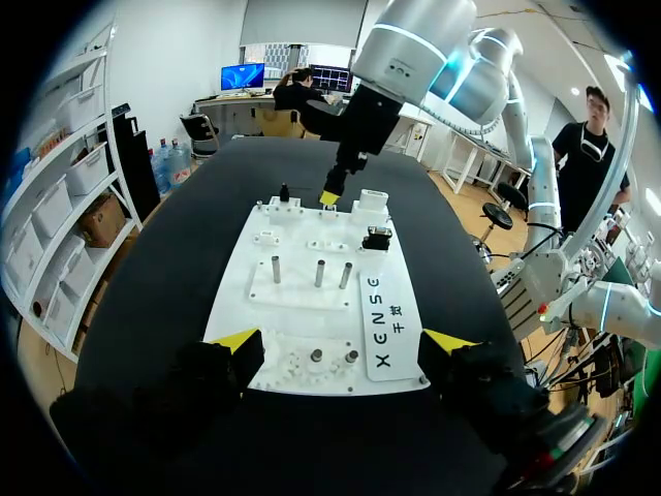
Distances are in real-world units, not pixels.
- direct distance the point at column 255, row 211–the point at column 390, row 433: 37.8 centimetres
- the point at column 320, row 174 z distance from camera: 51.4 centimetres
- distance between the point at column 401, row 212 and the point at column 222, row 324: 38.1 centimetres
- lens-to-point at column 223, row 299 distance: 22.9 centimetres
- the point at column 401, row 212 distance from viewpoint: 43.6 centimetres
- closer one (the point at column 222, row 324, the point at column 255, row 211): the point at column 222, row 324
